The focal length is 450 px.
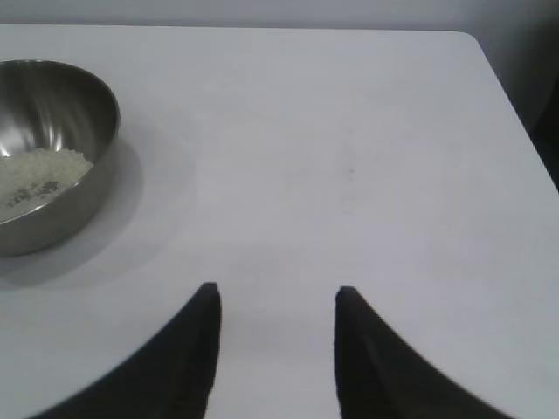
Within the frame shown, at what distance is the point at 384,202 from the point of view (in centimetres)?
27.7

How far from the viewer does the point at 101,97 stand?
261mm

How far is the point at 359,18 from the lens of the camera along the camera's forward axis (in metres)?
0.43

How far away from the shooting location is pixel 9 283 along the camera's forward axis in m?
0.24

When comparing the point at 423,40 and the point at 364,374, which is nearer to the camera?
the point at 364,374

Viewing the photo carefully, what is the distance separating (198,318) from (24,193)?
0.23 m

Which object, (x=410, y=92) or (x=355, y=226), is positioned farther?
(x=410, y=92)

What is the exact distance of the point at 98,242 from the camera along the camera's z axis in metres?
0.26

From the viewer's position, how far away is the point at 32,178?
28.1 cm

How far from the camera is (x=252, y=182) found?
0.950 feet

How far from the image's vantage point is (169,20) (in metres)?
0.44

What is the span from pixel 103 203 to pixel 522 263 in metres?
0.25

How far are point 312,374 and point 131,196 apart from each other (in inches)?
6.14

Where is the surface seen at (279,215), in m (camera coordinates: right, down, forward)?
(-0.002, 0.009, 0.272)

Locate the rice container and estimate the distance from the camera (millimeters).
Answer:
(47, 153), 289 millimeters

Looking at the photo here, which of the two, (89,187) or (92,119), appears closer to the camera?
(89,187)

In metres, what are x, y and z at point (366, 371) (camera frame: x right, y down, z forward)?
(0.017, 0.035, 0.091)

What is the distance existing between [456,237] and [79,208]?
207mm
